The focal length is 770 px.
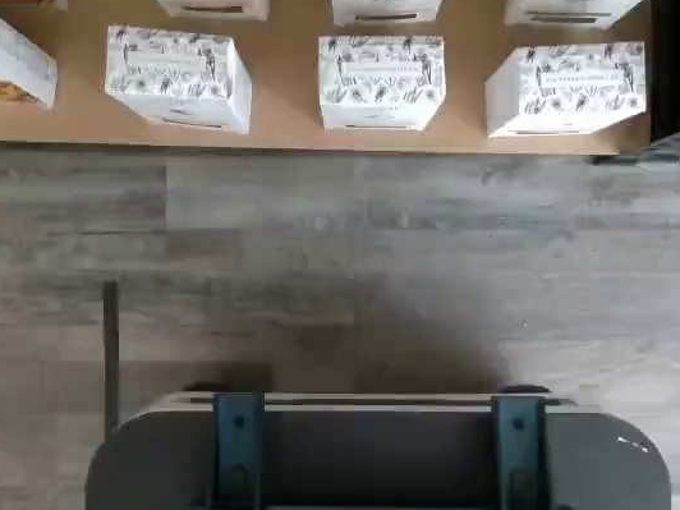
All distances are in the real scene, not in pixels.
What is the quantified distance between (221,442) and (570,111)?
0.46 meters

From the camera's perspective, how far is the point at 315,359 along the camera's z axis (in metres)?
1.00

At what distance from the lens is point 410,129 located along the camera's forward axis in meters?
0.91

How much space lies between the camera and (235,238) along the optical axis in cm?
99.9

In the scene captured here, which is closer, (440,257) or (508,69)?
(508,69)

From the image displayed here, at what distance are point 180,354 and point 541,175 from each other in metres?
0.52

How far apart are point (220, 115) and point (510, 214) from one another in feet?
1.31

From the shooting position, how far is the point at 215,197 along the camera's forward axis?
99.8 centimetres

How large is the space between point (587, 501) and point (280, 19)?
62.3 cm

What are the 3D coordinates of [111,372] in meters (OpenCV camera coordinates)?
(-0.298, 0.154, 1.005)

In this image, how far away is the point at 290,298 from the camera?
100.0 cm

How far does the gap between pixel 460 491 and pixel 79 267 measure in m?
0.58

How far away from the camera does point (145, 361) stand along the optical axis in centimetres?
100.4

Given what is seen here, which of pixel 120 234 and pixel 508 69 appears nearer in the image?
pixel 508 69

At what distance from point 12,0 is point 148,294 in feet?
1.29

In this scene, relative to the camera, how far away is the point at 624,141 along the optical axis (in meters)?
0.92

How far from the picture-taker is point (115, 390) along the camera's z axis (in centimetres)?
100.6

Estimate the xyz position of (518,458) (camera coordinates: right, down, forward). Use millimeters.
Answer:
(154, 176, 675)

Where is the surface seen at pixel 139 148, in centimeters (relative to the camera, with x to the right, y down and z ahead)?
(-26.0, -13.8, 99.8)

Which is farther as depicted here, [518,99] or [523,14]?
[523,14]

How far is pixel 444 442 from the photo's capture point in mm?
682
